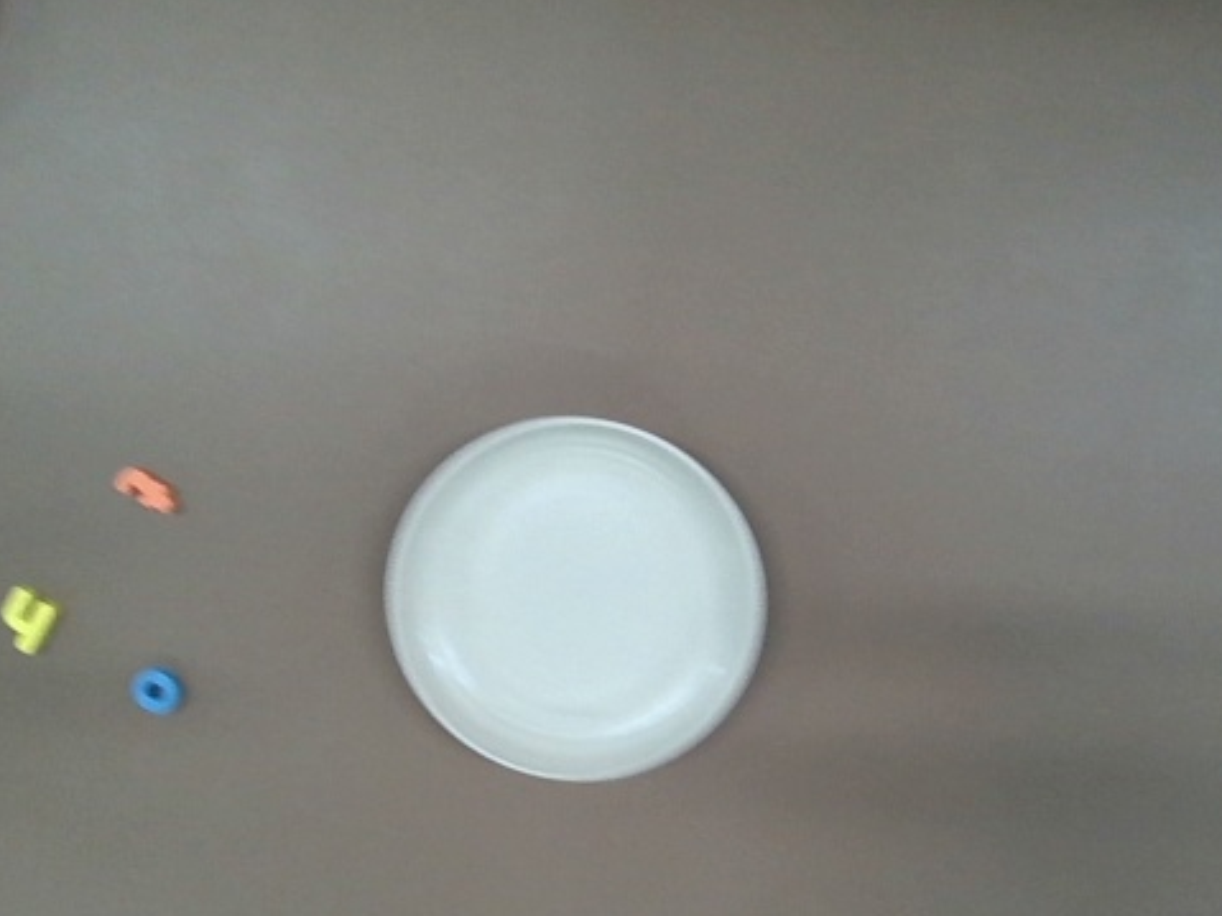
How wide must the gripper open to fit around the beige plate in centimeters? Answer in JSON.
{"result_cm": 20.5}
